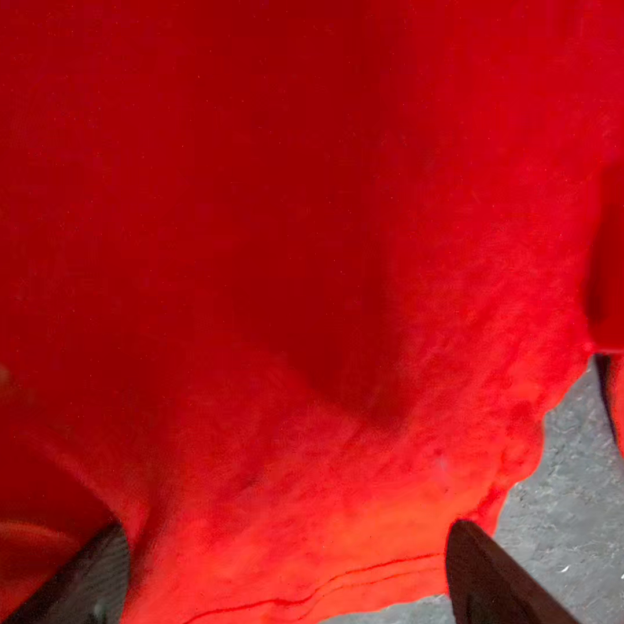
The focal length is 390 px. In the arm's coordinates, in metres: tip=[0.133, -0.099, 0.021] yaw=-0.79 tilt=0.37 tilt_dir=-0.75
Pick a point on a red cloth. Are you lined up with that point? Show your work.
Red cloth: at (293, 237)
Spot straight below the gripper: (268, 518)
Gap right in the picture: about 0.008 m
Gap up in the picture: about 0.068 m
Picture right, in the arm's axes = (cos(yaw), sin(yaw)) = (cos(-0.79), sin(-0.79)) = (0.704, -0.710)
Picture up, in the arm's axes = (-sin(yaw), cos(yaw)) = (0.710, 0.704)
Move = gap right * picture right + gap up * picture up = 0.008 * (0.704, -0.710) + 0.068 * (0.710, 0.704) = (0.054, 0.042) m
New position = tip + move = (0.133, -0.099) + (0.054, 0.042) = (0.187, -0.057) m
Length of the move = sqrt(0.054^2 + 0.042^2) = 0.068 m
Lined up (within 0.02 m)? 0.068 >= 0.02, so no
